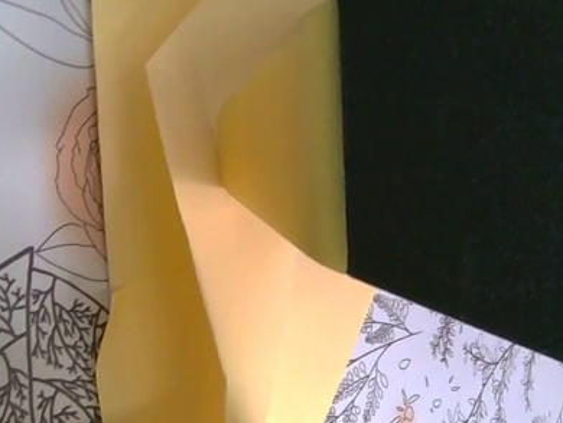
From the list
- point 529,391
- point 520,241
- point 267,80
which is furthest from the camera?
point 529,391

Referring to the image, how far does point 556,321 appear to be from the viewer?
0.06 metres

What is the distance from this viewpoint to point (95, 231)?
106 millimetres

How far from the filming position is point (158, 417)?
108mm

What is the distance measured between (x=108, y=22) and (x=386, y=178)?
0.241 ft

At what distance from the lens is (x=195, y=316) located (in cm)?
11.7

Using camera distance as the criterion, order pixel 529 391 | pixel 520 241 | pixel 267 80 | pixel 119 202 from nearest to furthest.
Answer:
pixel 520 241 < pixel 267 80 < pixel 119 202 < pixel 529 391

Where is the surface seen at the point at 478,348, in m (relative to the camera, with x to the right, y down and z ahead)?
(0.075, 0.052, 0.212)

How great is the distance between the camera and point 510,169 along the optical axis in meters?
0.06

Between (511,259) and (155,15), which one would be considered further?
(155,15)

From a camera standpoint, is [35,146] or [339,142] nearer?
[339,142]

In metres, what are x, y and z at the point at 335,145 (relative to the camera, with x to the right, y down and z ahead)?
(0.007, -0.009, 0.076)

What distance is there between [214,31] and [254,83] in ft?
0.13

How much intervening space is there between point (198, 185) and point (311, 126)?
4.5 centimetres

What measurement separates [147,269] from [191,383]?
0.03 meters

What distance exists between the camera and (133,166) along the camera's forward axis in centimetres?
11.3

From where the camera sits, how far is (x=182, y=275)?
0.12m

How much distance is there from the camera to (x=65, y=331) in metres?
0.10

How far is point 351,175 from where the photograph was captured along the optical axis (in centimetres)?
7.5

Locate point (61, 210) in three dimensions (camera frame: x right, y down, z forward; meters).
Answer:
(-0.040, 0.000, 0.102)

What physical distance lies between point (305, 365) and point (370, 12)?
0.313 feet

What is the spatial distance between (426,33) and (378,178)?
1.8 centimetres

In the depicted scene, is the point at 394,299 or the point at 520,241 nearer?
the point at 520,241
